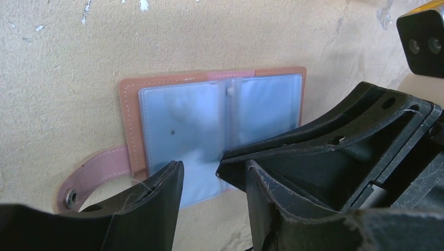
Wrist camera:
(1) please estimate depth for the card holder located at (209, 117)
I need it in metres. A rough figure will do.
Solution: 0.17m
